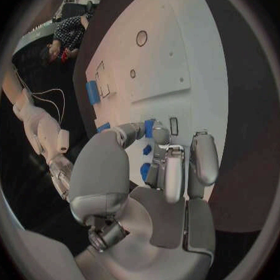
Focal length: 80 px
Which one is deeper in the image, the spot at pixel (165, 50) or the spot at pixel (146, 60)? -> the spot at pixel (146, 60)
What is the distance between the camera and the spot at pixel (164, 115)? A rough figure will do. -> around 13 centimetres
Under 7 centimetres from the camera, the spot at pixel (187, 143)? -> no
